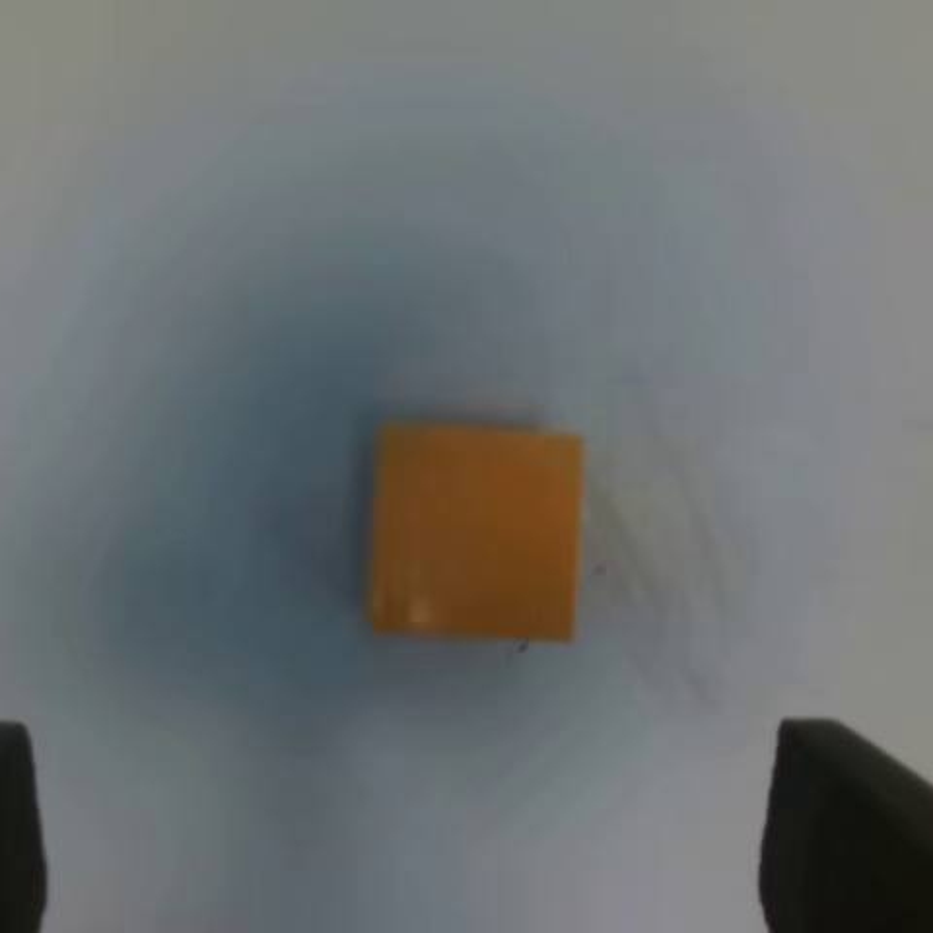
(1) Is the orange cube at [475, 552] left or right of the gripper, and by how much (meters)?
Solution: Probably 0.015 meters to the right.
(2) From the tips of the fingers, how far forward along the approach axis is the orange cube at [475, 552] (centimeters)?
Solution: It's 10.0 centimeters.
